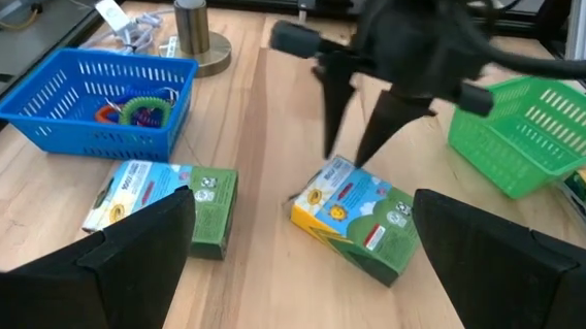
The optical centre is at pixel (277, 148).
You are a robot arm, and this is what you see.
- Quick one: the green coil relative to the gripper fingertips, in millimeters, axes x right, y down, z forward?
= -134, -62, 202
